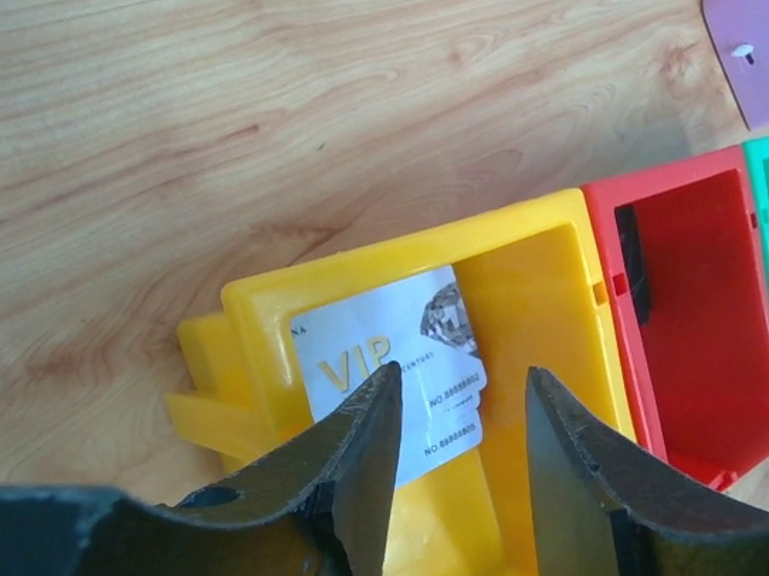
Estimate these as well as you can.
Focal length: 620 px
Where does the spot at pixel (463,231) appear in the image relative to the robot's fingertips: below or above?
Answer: above
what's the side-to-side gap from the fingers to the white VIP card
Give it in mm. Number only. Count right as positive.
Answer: -22
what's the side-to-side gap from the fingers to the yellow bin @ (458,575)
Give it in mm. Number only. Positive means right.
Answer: -2
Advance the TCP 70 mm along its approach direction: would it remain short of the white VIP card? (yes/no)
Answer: no
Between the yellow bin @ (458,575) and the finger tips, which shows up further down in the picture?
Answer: the yellow bin @ (458,575)
